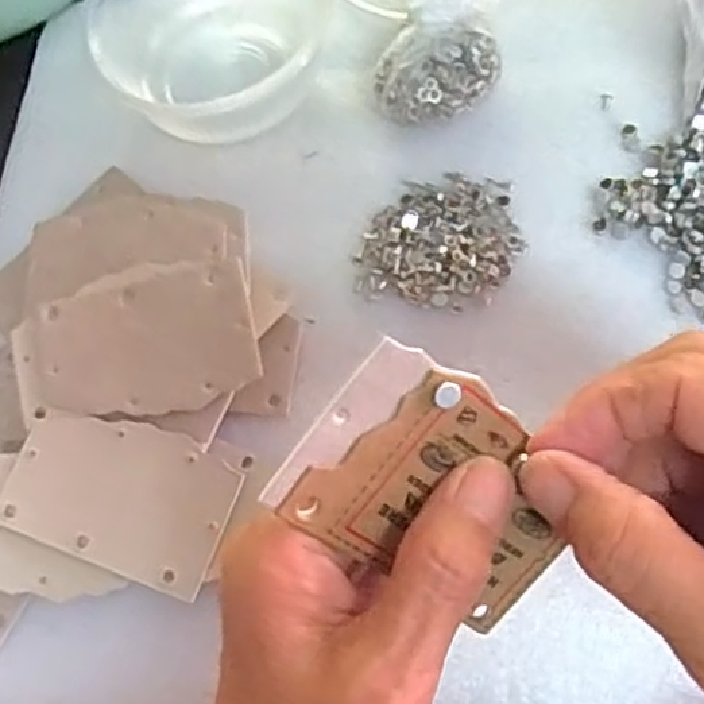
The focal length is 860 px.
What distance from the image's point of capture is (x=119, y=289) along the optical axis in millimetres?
357

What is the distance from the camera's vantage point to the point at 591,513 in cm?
20.2

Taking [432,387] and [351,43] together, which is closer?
[432,387]

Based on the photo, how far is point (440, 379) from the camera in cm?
21.2

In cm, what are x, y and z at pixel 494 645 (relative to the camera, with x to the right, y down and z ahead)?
(5.1, 10.5, 30.4)

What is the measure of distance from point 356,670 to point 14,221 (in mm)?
297

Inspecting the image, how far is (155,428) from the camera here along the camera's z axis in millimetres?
344

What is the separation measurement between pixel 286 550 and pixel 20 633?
0.18m

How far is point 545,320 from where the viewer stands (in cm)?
35.4

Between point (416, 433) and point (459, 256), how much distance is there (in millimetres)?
163

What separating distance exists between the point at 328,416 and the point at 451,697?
143 millimetres

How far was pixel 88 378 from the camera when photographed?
1.143 feet

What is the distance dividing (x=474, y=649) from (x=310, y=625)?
4.54 inches

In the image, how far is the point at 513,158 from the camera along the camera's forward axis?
0.39 m

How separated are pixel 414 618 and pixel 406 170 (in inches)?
9.59

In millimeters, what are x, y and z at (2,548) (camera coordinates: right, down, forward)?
(-132, 75, 335)

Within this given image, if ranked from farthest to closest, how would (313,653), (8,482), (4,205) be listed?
(4,205) > (8,482) > (313,653)

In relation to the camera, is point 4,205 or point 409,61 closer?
point 409,61

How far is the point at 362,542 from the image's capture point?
223mm

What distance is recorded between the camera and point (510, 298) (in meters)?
0.36

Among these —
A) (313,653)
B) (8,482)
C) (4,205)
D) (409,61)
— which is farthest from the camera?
(4,205)

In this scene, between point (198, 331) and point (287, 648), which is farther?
point (198, 331)

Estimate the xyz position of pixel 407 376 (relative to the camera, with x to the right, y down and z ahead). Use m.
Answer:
(0.014, 0.006, 0.211)
